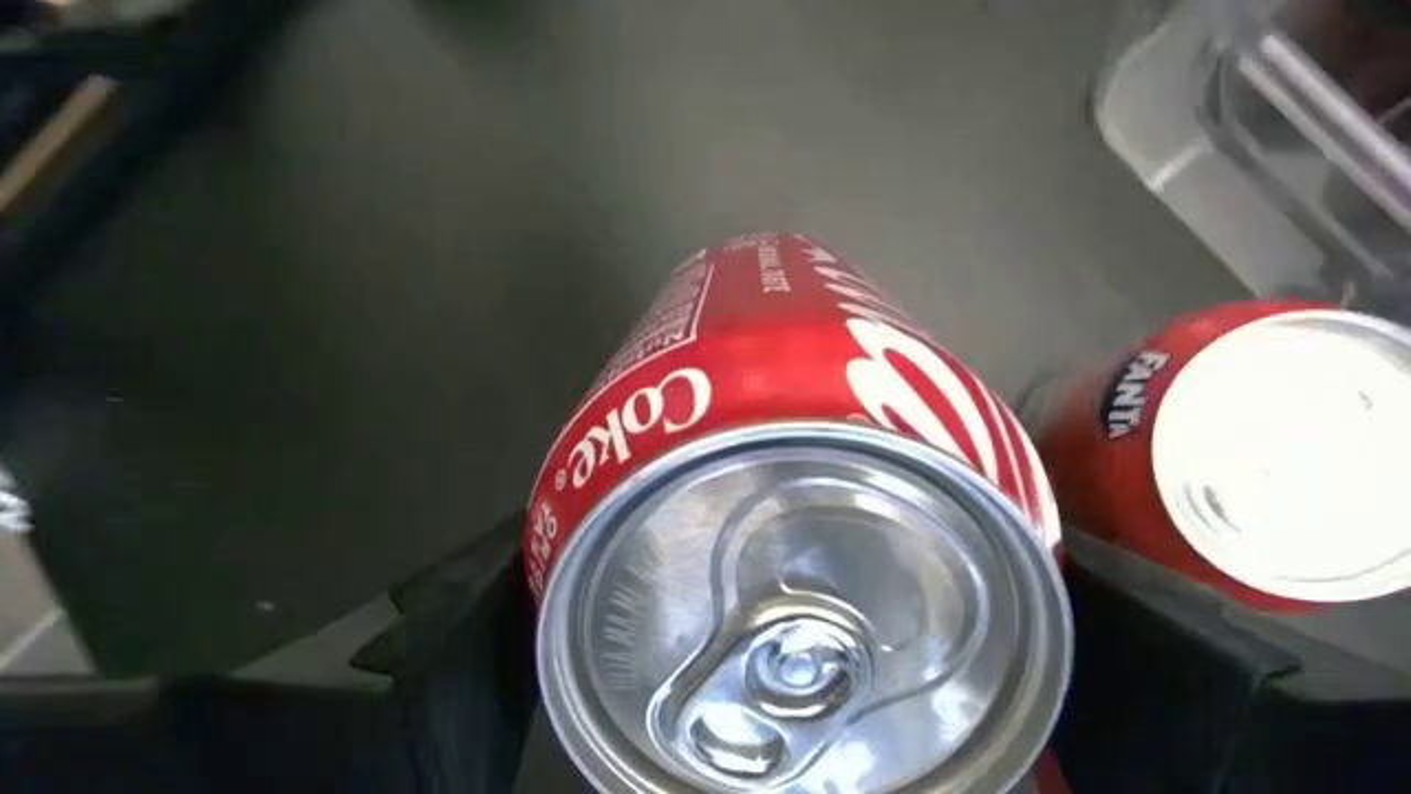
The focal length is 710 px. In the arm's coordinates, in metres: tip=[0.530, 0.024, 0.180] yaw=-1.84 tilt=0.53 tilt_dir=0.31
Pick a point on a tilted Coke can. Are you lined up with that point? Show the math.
Tilted Coke can: at (799, 537)
Where the gripper would land: (778, 523)
Offset right in the image ~ 0.010 m
Offset up in the image ~ 0.003 m
Image right, in the arm's axes = (cos(yaw), sin(yaw)) = (cos(-1.84), sin(-1.84)) = (-0.266, -0.964)
Image up, in the arm's axes = (-sin(yaw), cos(yaw)) = (0.964, -0.266)
Move = offset right * image right + offset up * image up = 0.010 * (-0.266, -0.964) + 0.003 * (0.964, -0.266) = (0.000, -0.010) m
New position = tip + move = (0.530, 0.024) + (0.000, -0.010) = (0.530, 0.014) m
Distance to move = sqrt(0.000**2 + (-0.010)**2) = 0.010 m
Lined up (within 0.02 m)? 0.010 < 0.02, so yes
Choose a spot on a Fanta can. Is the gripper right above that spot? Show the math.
Fanta can: at (1268, 448)
Where the gripper would land: (778, 523)
Offset right in the image ~ 0.085 m
Offset up in the image ~ 0.012 m
Image right, in the arm's axes = (cos(yaw), sin(yaw)) = (cos(-1.84), sin(-1.84)) = (-0.266, -0.964)
Image up, in the arm's axes = (-sin(yaw), cos(yaw)) = (0.964, -0.266)
Move = offset right * image right + offset up * image up = 0.085 * (-0.266, -0.964) + 0.012 * (0.964, -0.266) = (-0.011, -0.085) m
New position = tip + move = (0.530, 0.024) + (-0.011, -0.085) = (0.519, -0.061) m
Distance to move = sqrt((-0.011)**2 + (-0.085)**2) = 0.086 m
Lined up (within 0.02 m)? 0.086 >= 0.02, so no
